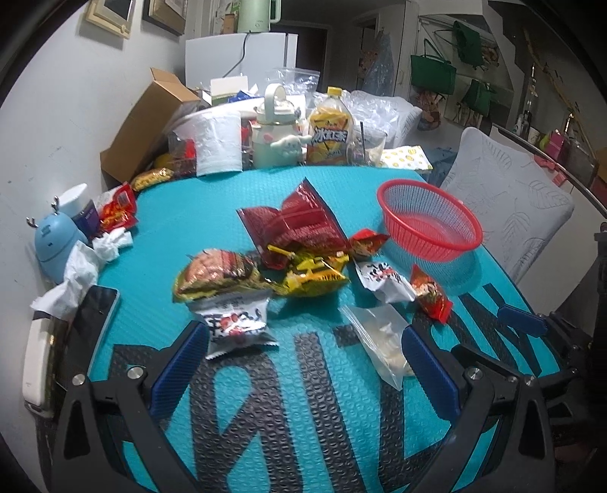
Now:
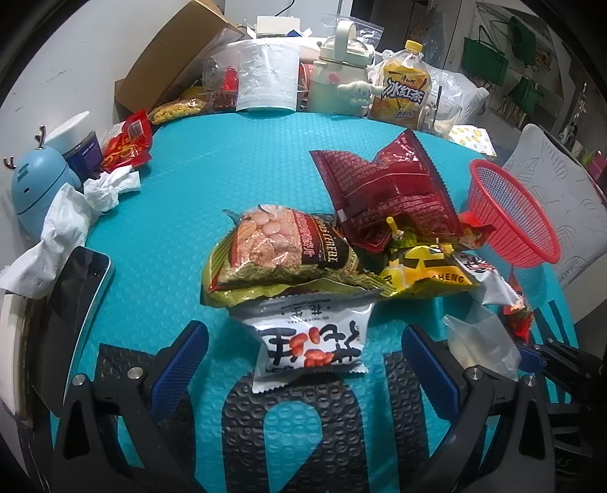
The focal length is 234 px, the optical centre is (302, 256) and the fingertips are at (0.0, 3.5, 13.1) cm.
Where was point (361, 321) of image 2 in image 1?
[262, 308]
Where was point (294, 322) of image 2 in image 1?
[222, 311]
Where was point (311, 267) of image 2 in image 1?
[228, 279]
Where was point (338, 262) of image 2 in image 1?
[245, 276]
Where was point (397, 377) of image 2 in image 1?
[304, 351]
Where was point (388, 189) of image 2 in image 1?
[282, 227]
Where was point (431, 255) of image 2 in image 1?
[316, 264]
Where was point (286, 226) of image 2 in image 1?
[216, 259]
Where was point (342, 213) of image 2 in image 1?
[260, 247]
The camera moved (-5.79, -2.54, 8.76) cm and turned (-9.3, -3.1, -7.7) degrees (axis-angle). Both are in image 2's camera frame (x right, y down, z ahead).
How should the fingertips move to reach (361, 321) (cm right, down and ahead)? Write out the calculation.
In image 1: (262, 308)
Lens distortion: small
Corrected for the turn = (262, 308) rotated by (9.3, 3.1, 7.7) degrees = (272, 264)
Disparity in x = 272 - 361 = -89 px
Pixels from centre = 272 - 302 = -30 px
Depth = (focal length * move right - pixels from centre * move ahead) / disparity = (234 * (-5.79) - (-30) * 8.76) / (-89) = (-1354.86 - (-262.8)) / (-89) = -1092.06 / (-89) = 12.3 cm
Right of the camera: about 3.2 cm
Down from the camera: about 3.5 cm
Offset = (right, down, depth) - fingertips = (3.2, 3.5, 12.3) - (0.0, 3.5, 13.1) = (3.2, 0.0, -0.8) cm
Between the fingers? maybe
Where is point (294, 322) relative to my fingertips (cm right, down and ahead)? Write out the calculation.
In image 1: (222, 311)
Lens distortion: too large to triangulate
Depth: about 10.9 cm
Right of the camera = (x - centre x) * depth / focal length = (294 - 302) * 10.9 / 234 = -0.4 cm
Down from the camera = (y - centre y) * depth / focal length = (322 - 256) * 10.9 / 234 = 3.1 cm
Offset = (right, down, depth) - fingertips = (-0.4, 3.1, 10.9) - (0.0, 3.5, 13.1) = (-0.4, -0.4, -2.2) cm
Between the fingers? yes
